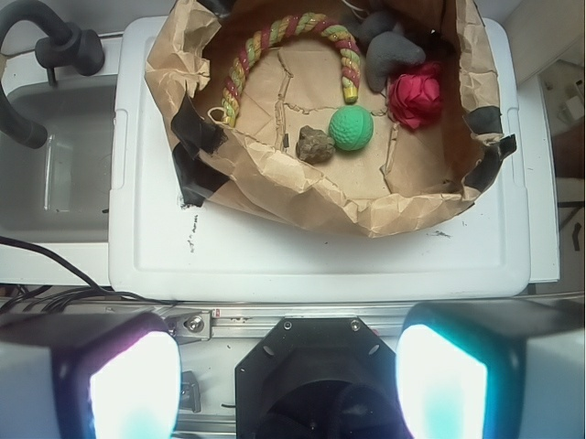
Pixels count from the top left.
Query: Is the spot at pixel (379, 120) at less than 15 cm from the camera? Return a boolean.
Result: false
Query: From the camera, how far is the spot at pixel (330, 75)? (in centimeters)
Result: 30.2 cm
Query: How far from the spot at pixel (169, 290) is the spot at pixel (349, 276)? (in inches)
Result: 6.7 in
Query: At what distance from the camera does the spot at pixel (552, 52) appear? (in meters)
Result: 0.246 m
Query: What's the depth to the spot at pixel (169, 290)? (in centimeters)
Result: 28.4 cm
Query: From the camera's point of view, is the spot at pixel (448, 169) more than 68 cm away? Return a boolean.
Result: false
